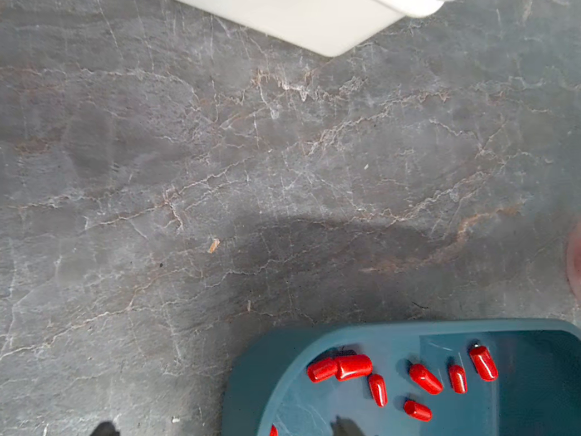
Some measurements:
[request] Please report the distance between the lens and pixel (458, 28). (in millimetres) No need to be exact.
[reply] Approximately 326 mm.
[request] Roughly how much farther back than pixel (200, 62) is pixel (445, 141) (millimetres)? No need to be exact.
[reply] Approximately 102 mm.
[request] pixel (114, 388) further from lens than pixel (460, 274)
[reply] No.
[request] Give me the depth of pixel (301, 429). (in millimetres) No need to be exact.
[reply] Approximately 224 mm.
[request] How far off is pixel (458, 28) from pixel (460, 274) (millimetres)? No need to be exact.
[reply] Approximately 177 mm.
